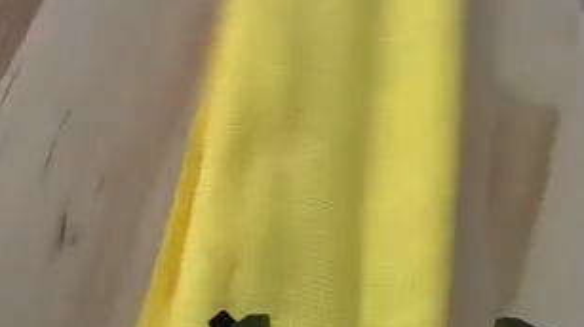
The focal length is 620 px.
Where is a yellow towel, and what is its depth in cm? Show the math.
Location: (309, 223)
Opposite edges: (189, 153), (455, 170)
Size in pixels = √((455 − 189)² + (170 − 153)²) = 267 px
Actual size ≈ 9.5 cm
Distance from the camera = focal length × actual size / size in pixels = 620 × 9.5 / 267 = 22.1 cm
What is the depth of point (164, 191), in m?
0.20
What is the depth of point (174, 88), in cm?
21.9
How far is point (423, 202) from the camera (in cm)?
21.7
